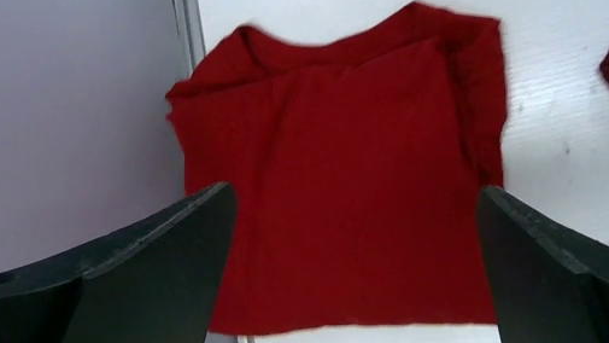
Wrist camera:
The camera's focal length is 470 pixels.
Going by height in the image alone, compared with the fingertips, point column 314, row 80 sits higher.
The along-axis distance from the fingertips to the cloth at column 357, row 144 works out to 13.7 centimeters.
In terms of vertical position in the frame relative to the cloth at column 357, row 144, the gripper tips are further down.
